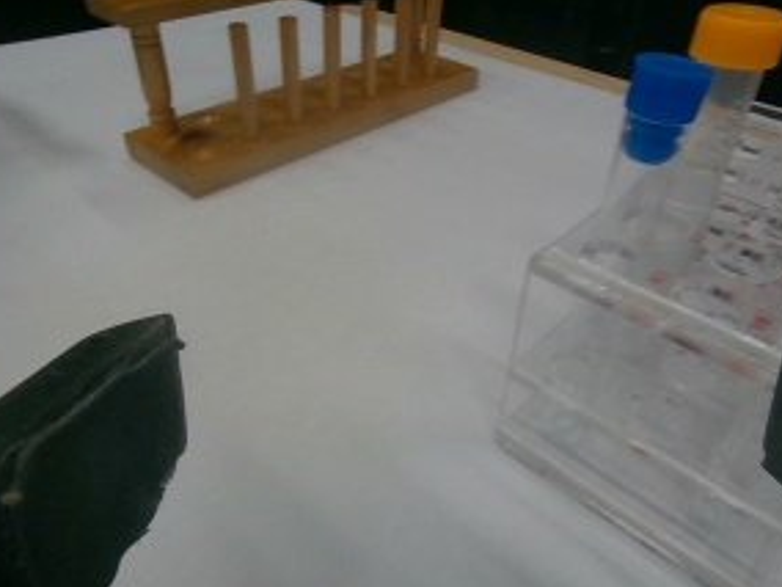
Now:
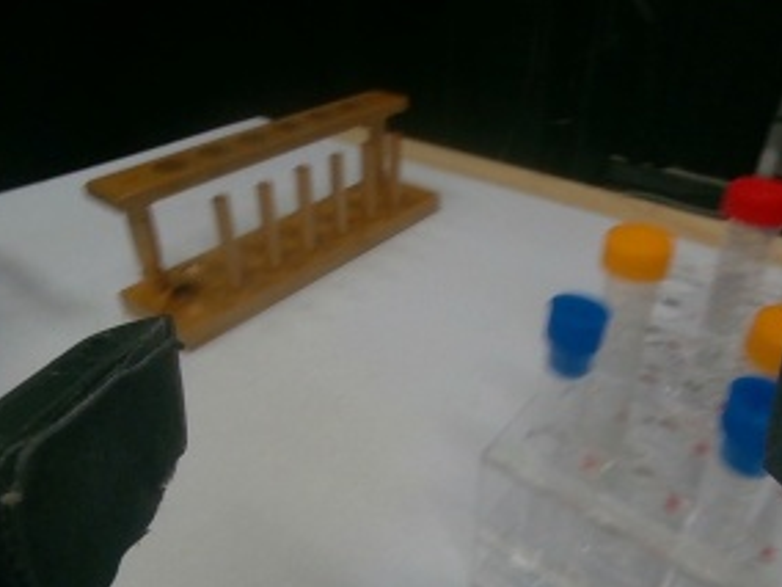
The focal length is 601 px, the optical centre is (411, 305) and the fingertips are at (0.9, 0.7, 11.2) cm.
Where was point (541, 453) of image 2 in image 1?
[601, 266]
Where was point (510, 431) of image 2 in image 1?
[566, 241]
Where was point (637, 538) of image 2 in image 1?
[717, 352]
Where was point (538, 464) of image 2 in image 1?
[598, 275]
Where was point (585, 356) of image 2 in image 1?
[675, 131]
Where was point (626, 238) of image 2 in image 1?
[728, 13]
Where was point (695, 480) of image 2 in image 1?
out of view
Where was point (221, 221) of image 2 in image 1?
[239, 65]
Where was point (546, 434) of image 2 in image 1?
[608, 251]
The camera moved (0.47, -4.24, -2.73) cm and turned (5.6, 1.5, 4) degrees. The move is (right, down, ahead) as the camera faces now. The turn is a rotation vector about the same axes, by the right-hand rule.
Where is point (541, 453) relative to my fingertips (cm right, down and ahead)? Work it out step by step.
Match in image 1: (601, 266)
Lens distortion: small
Corrected for the turn = (601, 266) rotated by (-5.6, -1.5, -4) degrees = (582, 312)
Disparity in y = 312 - 453 = -141 px
Pixels from centre = 312 - 305 = 7 px
Depth = (focal length * move down - pixels from centre * move ahead) / disparity = (601 * (-4.24) - 7 * (-2.73)) / (-141) = (-2548.24 - (-19.11)) / (-141) = -2529.13 / (-141) = 17.9 cm
Right of the camera = (x - centre x) * depth / focal length = (541 - 411) * 17.9 / 601 = 3.9 cm
Down from the camera = (y - centre y) * depth / focal length = (453 - 305) * 17.9 / 601 = 4.4 cm
Offset = (right, down, depth) - fingertips = (3.9, 4.4, 17.9) - (0.9, 0.7, 11.2) = (3.0, 3.7, 6.7) cm
Is that point where the fingertips would close? no
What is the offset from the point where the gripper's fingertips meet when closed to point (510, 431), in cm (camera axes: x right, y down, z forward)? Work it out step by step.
Match in image 1: (566, 241)
Lens distortion: small
Corrected for the turn = (566, 241) rotated by (-5.6, -1.5, -4) degrees = (546, 290)
Disparity in y = 290 - 431 = -141 px
Pixels from centre = 290 - 305 = -15 px
Depth = (focal length * move down - pixels from centre * move ahead) / disparity = (601 * (-4.24) - (-15) * (-2.73)) / (-141) = (-2548.24 - 40.95) / (-141) = -2589.19 / (-141) = 18.4 cm
Right of the camera = (x - centre x) * depth / focal length = (510 - 411) * 18.4 / 601 = 3.0 cm
Down from the camera = (y - centre y) * depth / focal length = (431 - 305) * 18.4 / 601 = 3.9 cm
Offset = (right, down, depth) - fingertips = (3.0, 3.9, 18.4) - (0.9, 0.7, 11.2) = (2.1, 3.2, 7.2) cm
Is that point where the fingertips would close? no
